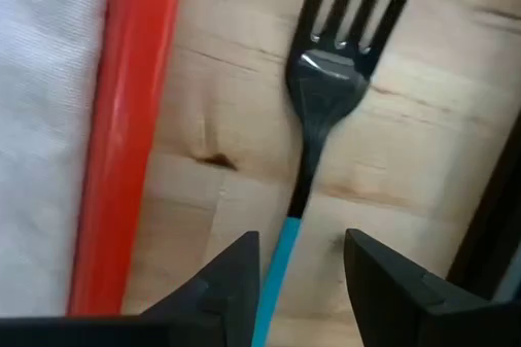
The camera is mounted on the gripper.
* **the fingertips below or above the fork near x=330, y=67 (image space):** below
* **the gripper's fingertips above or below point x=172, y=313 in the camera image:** above
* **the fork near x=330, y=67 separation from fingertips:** 2 inches
